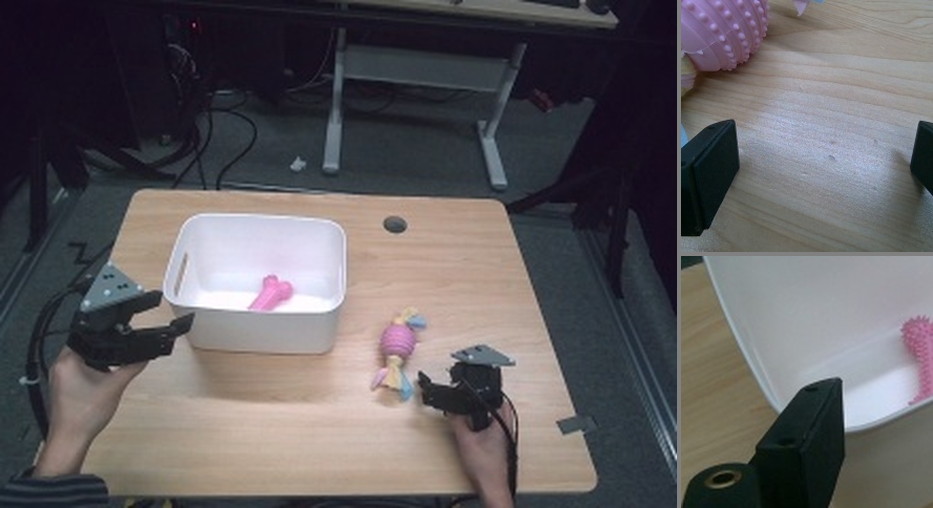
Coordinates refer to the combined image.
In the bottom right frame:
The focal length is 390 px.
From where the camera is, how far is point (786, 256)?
0.281 meters

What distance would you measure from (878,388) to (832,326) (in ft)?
0.219

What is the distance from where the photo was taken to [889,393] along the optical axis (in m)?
0.323

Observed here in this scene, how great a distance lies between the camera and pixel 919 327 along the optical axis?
12.52 inches

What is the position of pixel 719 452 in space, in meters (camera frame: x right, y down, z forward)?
(-0.066, 0.055, 0.327)

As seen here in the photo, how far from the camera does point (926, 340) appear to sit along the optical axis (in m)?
0.310

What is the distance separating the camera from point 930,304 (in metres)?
0.357

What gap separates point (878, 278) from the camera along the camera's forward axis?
32.2 centimetres

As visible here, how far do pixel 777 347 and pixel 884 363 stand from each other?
3.70 inches

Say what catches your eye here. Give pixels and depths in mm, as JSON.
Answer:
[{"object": "bone toy", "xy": [932, 356], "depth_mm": 299}, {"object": "bin wall", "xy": [797, 288], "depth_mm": 301}]

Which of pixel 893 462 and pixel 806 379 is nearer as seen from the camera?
pixel 893 462

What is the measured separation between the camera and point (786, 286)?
29.7 centimetres

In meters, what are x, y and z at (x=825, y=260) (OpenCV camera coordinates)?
(0.015, -0.091, 0.294)

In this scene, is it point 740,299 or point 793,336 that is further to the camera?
point 793,336

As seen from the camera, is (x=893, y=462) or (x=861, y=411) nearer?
(x=893, y=462)

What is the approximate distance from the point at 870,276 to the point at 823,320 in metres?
0.053

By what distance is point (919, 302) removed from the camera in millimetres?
354
